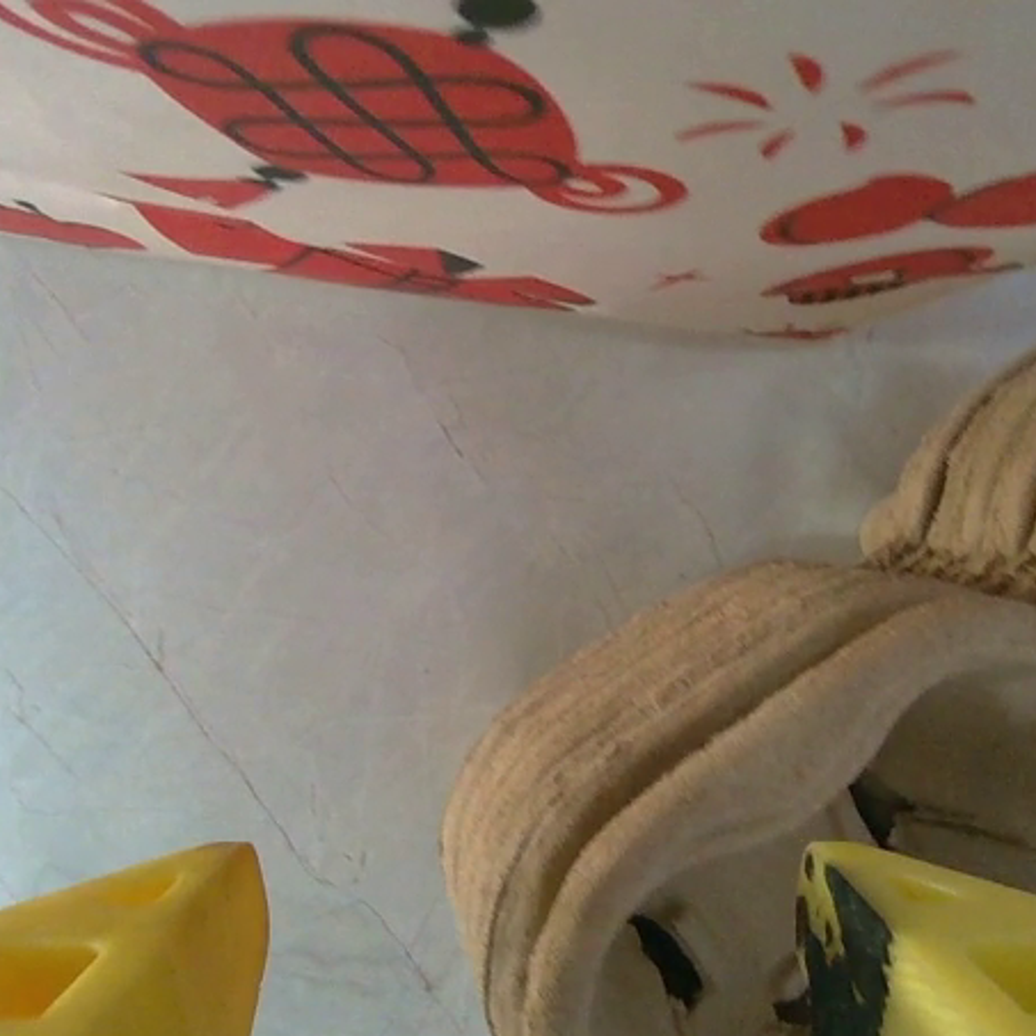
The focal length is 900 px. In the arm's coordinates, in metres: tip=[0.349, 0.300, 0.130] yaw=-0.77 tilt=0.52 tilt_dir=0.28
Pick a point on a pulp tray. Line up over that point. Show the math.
Pulp tray: pixel (826, 687)
Going straight down, the gripper lands at: (390, 700)
Gap right in the image ~ 0.043 m
Gap up in the image ~ 0.017 m
Image right, in the arm's axes = (cos(yaw), sin(yaw)) = (cos(-0.77), sin(-0.77)) = (0.718, -0.696)
Image up, in the arm's axes = (-sin(yaw), cos(yaw)) = (0.696, 0.718)
Move = gap right * image right + gap up * image up = 0.043 * (0.718, -0.696) + 0.017 * (0.696, 0.718) = (0.043, -0.018) m
Goal = tip + move = (0.349, 0.300) + (0.043, -0.018) = (0.392, 0.282) m
Length of the move = sqrt(0.043**2 + (-0.018)**2) = 0.047 m
Lined up already (within 0.02 m)? 0.047 >= 0.02, so no
